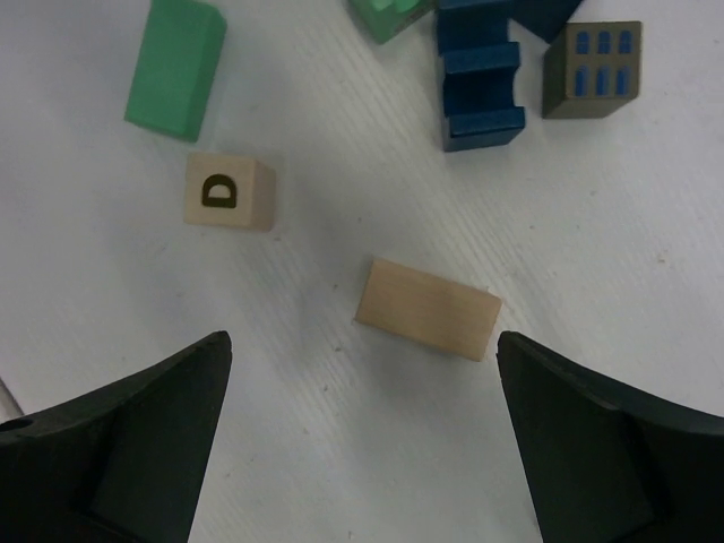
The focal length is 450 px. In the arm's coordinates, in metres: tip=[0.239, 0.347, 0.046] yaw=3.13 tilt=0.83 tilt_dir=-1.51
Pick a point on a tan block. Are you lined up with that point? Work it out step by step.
Tan block: pixel (429, 309)
Spot straight below the gripper: (375, 314)
Error right in the image ≈ 0.023 m
Error up in the image ≈ 0.002 m
Image right, in the arm's axes = (cos(yaw), sin(yaw)) = (cos(3.13), sin(3.13)) = (-1.000, 0.012)
Image up, in the arm's axes = (-sin(yaw), cos(yaw)) = (-0.012, -1.000)
Move = error right * image right + error up * image up = 0.023 * (-1.000, 0.012) + 0.002 * (-0.012, -1.000) = (-0.023, -0.002) m
Target = tip + move = (0.239, 0.347) + (-0.023, -0.002) = (0.216, 0.345) m
Distance to move = sqrt((-0.023)^2 + (-0.002)^2) = 0.023 m
Lined up (within 0.02 m)? 0.023 >= 0.02, so no
